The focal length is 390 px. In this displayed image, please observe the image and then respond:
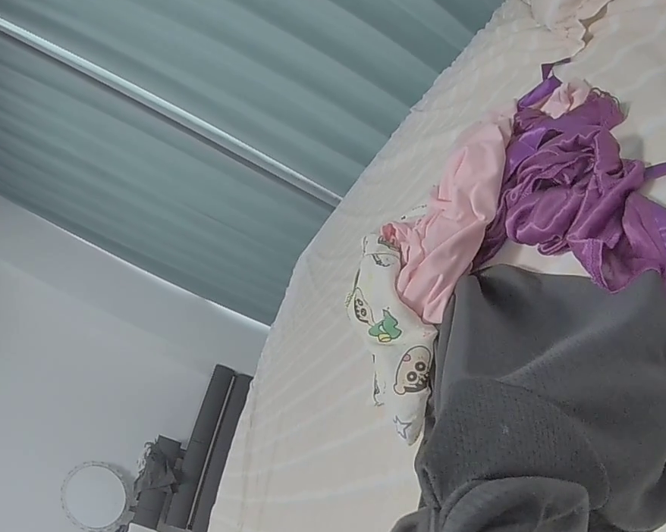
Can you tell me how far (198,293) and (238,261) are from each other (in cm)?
64.4

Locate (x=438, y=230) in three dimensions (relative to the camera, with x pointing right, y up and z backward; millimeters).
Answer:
(109, 38, -404)

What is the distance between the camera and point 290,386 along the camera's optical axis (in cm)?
102.4

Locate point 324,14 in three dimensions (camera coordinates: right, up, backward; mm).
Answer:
(-74, 972, -1427)

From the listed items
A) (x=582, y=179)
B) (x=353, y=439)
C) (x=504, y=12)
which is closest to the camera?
(x=582, y=179)

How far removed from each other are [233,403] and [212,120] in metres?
1.97

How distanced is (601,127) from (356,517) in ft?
1.65

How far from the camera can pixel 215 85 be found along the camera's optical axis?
1780 millimetres

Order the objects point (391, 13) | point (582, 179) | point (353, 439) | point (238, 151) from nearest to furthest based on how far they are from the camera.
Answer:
point (582, 179) < point (353, 439) < point (391, 13) < point (238, 151)

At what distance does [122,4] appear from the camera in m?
1.55

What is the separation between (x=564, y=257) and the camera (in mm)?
309

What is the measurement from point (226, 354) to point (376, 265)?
2.87m

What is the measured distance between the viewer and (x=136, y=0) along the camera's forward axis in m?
1.53

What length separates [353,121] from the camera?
5.765ft

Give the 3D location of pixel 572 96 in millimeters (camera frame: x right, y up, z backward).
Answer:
(265, 206, -384)

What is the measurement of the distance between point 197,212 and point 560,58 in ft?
7.62

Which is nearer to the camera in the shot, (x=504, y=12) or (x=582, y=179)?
(x=582, y=179)

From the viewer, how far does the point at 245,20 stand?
1518 millimetres

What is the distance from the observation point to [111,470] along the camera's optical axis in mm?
2529

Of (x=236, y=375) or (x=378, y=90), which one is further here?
(x=236, y=375)

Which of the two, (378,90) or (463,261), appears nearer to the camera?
(463,261)

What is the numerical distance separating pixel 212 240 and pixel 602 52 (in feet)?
8.28

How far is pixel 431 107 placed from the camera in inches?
40.78
